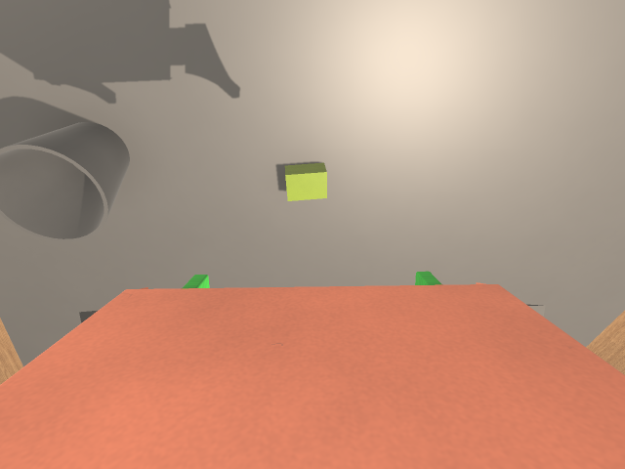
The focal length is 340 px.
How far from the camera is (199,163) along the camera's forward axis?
0.353m

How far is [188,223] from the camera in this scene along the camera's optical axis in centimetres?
39.4

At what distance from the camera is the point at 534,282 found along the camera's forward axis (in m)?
0.510

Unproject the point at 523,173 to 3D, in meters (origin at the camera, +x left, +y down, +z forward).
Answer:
(-0.247, -0.071, 0.396)

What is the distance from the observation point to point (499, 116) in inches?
13.90

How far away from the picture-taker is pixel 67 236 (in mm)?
287

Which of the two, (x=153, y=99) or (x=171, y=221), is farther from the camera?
(x=171, y=221)

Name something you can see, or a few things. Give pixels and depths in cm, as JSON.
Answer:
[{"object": "block", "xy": [306, 182], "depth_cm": 35.1}, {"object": "cup", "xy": [60, 187], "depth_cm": 31.6}]

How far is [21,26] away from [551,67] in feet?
1.537

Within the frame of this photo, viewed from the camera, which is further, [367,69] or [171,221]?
[171,221]

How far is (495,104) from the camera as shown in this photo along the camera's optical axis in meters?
0.345

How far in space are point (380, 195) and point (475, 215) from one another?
13.0 centimetres

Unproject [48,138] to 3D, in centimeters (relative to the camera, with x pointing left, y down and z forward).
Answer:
(20.1, -7.3, 25.8)

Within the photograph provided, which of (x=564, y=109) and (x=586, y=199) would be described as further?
(x=586, y=199)

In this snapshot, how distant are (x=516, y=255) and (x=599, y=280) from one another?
0.169 m

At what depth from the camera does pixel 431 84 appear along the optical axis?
1.075 ft

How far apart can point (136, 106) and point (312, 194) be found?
186 mm

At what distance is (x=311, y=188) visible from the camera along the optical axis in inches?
14.00
